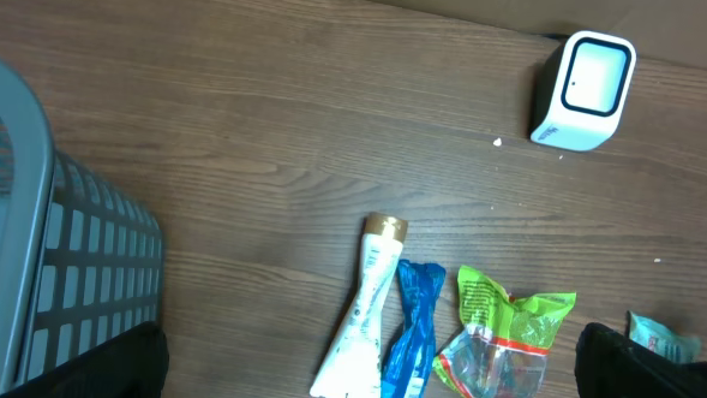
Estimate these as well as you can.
(1) What distance is pixel (73, 64) from the camera at? Round it. Answer in a sentence.
Solution: The camera sees pixel (73, 64) at a depth of 50 centimeters.
(2) Find the depth of pixel (255, 123). Round it. Answer in a sentence.
Solution: In camera coordinates, pixel (255, 123) has a depth of 50 centimeters.
(3) depth of pixel (337, 281)
Round it. Answer in a sentence.
Solution: From the viewpoint of this photo, pixel (337, 281) is 47 centimeters away.
(4) what is distance of pixel (405, 186) to the camera
Round it. Answer in a sentence.
Solution: The scene depth at pixel (405, 186) is 50 centimeters.
